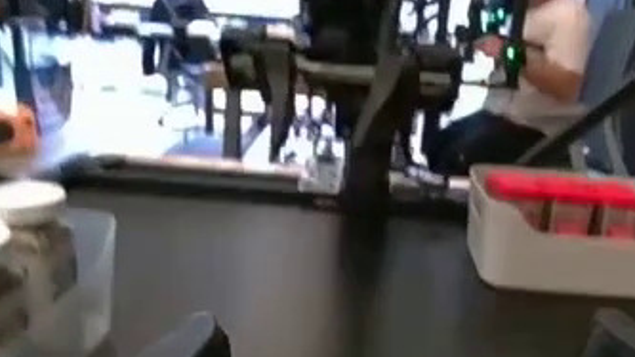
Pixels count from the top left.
The camera sees the surface at [502, 216] at a depth of 0.463 m.
The camera sees the surface at [315, 44] at a depth of 0.444 m.
The camera sees the surface at [61, 352] at a depth of 0.347 m.
